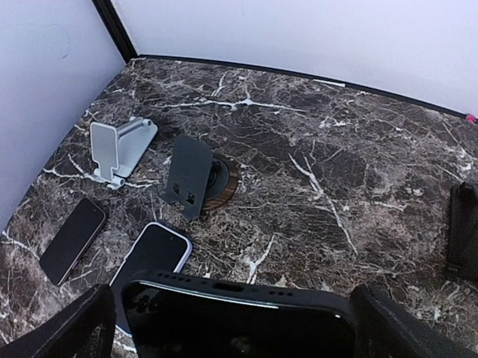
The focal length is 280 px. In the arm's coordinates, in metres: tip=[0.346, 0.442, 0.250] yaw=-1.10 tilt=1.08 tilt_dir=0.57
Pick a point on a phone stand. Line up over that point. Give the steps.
Phone stand: pixel (115, 147)
Spot straight below the gripper: (232, 304)
Gap right in the picture ≈ -0.210 m
Gap up in the picture ≈ 0.236 m
Picture right, in the arm's axes = (cos(yaw), sin(yaw)) = (cos(-1.10), sin(-1.10)) = (0.454, -0.891)
Picture up, in the arm's axes = (-sin(yaw), cos(yaw)) = (0.891, 0.454)
Move = gap right × picture right + gap up × picture up = -0.210 × (0.454, -0.891) + 0.236 × (0.891, 0.454) = (0.115, 0.294) m
New position = tip + move = (0.346, 0.442) + (0.115, 0.294) = (0.461, 0.736) m
Distance to move = √(0.115² + 0.294²) = 0.316 m
Lined up before the move (within 0.02 m)? 0.316 ≥ 0.02, so no
